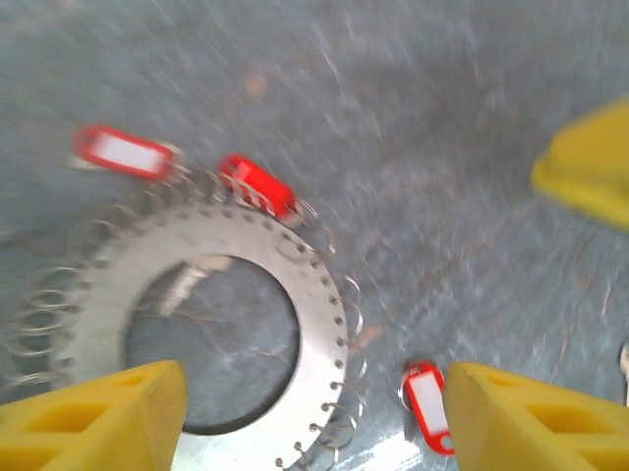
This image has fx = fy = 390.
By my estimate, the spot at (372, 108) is 27 cm from the camera.
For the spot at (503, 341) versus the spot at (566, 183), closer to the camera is the spot at (566, 183).
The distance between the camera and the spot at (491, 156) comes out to 30 cm.
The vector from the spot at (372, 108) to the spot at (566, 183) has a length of 13 cm.
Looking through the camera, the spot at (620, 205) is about 20 cm away.
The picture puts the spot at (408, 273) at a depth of 25 cm.
